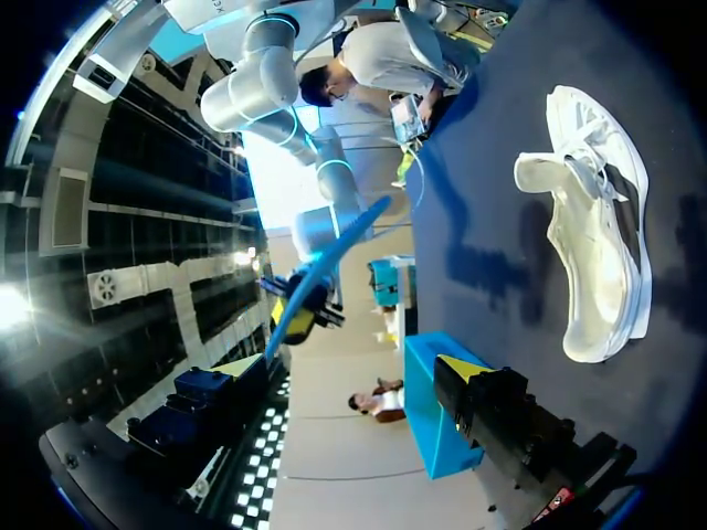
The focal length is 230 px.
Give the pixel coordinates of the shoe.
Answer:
[591,260]

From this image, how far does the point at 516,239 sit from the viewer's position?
1.100 ft

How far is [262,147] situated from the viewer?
1614 mm

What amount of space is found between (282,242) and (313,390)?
1687 mm

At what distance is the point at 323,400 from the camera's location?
2307 mm

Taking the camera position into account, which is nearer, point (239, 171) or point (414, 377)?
point (414, 377)

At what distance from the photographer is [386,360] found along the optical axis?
2674 mm

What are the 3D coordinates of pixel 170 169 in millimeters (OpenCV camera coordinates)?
(-3533, -1974, 3227)

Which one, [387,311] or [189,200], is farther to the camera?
[189,200]

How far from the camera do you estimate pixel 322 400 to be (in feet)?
7.57

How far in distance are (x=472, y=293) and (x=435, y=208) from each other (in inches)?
12.73

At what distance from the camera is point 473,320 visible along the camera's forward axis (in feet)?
1.70

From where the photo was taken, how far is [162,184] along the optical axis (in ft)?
10.18

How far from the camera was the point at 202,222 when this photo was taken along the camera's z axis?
167.17 inches

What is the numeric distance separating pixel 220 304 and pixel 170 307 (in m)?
1.40

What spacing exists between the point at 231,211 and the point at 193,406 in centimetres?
602.5

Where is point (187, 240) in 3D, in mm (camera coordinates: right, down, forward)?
(-3301, -609, 3833)

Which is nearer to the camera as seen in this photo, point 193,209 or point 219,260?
point 193,209
